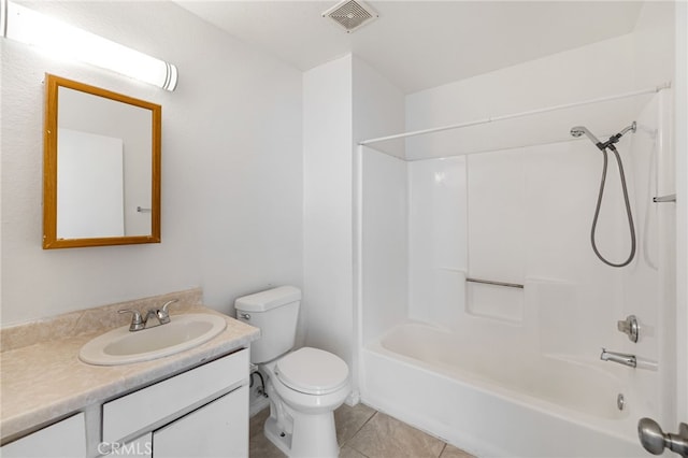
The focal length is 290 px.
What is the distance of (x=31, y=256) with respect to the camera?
1.11m

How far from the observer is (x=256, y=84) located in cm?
191

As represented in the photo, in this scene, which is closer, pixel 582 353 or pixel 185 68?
pixel 185 68

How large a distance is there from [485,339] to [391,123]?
188 cm

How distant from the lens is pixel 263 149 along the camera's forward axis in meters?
1.95

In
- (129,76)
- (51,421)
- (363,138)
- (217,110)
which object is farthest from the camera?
(363,138)

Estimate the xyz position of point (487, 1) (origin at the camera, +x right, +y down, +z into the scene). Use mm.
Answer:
(766, -1213, 1525)

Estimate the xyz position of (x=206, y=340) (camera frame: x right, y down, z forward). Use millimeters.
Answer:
(-535, 434, 1116)

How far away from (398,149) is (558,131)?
3.77ft

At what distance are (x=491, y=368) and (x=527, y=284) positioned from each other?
661 millimetres

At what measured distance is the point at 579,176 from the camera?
1887 millimetres

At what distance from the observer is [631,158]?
1.66m

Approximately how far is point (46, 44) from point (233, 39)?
96 cm

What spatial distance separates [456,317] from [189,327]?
1.91 meters

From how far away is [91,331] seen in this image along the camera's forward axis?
1.24m

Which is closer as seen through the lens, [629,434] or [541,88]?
[629,434]

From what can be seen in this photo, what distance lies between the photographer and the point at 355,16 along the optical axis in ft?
5.31

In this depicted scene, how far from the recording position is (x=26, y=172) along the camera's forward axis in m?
1.10

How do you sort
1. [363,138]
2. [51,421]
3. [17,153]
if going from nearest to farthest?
1. [51,421]
2. [17,153]
3. [363,138]

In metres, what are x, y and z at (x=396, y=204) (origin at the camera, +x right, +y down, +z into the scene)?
(0.44, -0.20, 2.41)

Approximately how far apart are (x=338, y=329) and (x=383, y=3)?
2.00 m

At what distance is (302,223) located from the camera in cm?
224

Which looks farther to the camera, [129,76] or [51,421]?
[129,76]
